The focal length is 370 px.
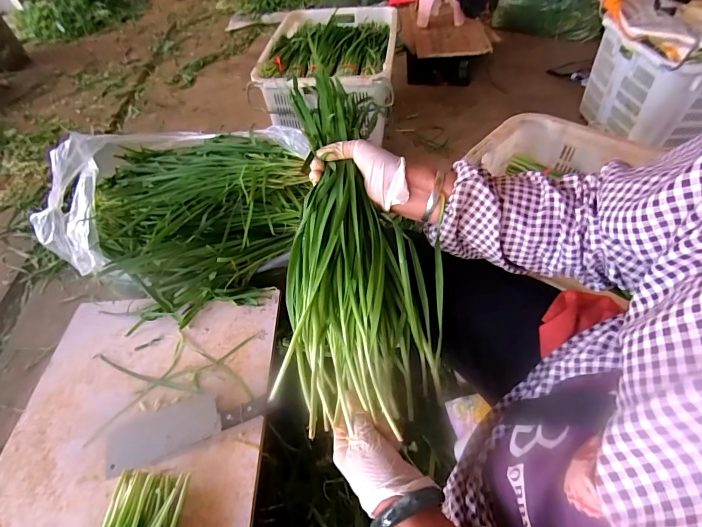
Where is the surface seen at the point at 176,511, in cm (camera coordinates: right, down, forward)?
(-22.0, 31.3, 47.1)

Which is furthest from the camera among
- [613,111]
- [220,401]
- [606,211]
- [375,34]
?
[375,34]

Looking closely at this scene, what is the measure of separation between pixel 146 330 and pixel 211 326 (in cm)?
12.0

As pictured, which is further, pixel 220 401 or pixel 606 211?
pixel 220 401

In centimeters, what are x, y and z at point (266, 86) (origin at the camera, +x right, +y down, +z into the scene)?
(-28.6, -59.7, 126.1)

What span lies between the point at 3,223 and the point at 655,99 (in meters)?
2.413

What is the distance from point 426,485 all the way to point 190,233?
0.637 meters

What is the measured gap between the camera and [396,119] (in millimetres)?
1716

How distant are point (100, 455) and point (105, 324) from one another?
24.2cm

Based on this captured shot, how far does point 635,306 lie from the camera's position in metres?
0.295

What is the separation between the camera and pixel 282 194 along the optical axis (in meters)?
0.817

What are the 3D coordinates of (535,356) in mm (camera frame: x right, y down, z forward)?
(303, 153, 614)

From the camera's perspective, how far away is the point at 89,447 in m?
0.569

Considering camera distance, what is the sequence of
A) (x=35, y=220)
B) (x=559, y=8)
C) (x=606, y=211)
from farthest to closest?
(x=559, y=8) > (x=35, y=220) > (x=606, y=211)

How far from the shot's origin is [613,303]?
0.453m

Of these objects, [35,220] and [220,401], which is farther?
[35,220]

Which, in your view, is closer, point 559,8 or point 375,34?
point 375,34

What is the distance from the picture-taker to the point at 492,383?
24.53 inches

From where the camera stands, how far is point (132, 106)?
6.665ft

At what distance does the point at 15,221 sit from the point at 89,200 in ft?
3.437

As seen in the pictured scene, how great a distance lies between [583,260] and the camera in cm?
38.7

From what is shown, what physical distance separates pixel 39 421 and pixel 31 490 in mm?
102

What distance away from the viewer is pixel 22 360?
1055 mm
